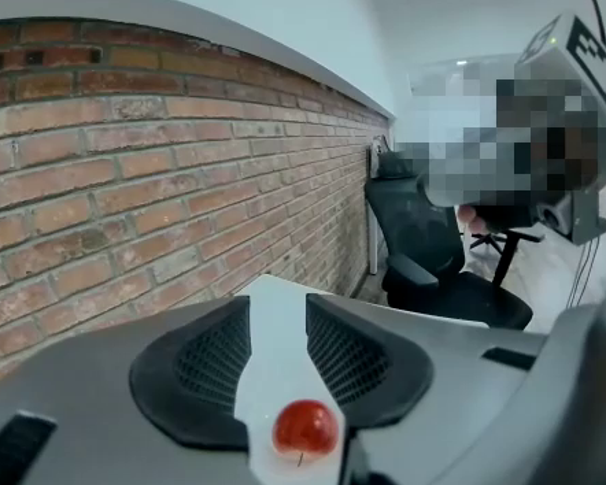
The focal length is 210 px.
Point (402,65) is less than 38 in from camera, true? (Y/N) N.
How far into the scene is point (317,185), counting from the camera? (Unit: inches) No need to be exact. Number only. 34
Find the distance between point (300,334) and the camera. (Unit: inches) No need to be exact. Number only. 17
